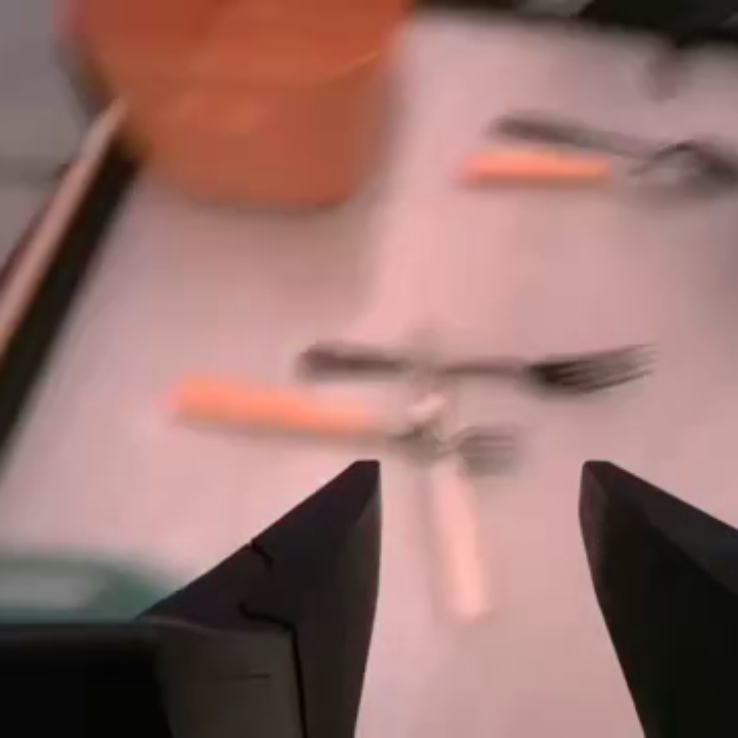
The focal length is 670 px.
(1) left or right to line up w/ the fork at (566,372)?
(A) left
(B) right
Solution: (B) right
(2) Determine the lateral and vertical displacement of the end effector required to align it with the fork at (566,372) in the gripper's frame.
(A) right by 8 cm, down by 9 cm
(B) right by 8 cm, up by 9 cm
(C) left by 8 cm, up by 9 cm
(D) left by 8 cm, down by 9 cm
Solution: (A) right by 8 cm, down by 9 cm
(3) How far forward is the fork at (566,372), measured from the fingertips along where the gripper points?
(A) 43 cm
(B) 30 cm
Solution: (B) 30 cm
